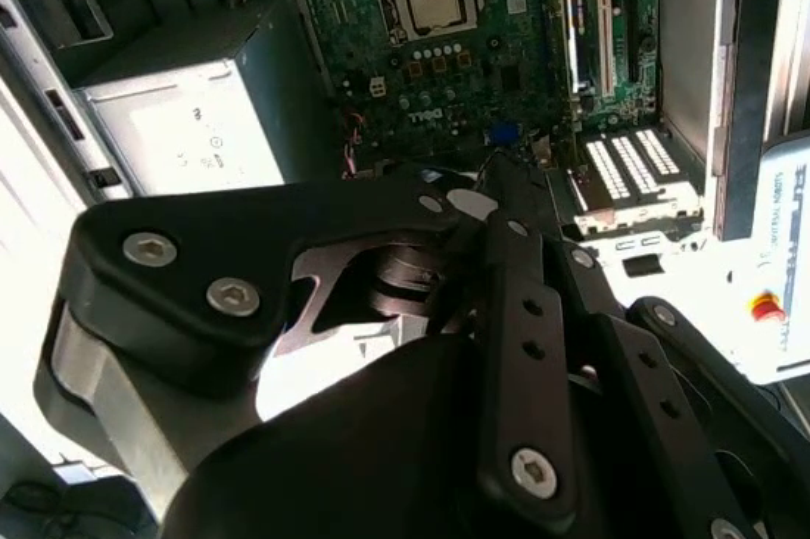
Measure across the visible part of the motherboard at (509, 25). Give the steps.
Physical span ≈ 24.9 cm
Edge pixels: (312, 25), (657, 25)
Apparent span = 657 - 312 = 345 px
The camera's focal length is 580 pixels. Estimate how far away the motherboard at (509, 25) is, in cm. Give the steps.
Distance from the camera = focal length * physical span / apparent span = 580 * 24.9 / 345 = 41.9 cm
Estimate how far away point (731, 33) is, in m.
0.277
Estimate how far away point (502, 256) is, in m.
0.108
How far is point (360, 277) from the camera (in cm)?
11.0
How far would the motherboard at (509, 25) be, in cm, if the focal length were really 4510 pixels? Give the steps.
Distance from the camera = focal length * physical span / apparent span = 4510 * 24.9 / 345 = 325.5 cm
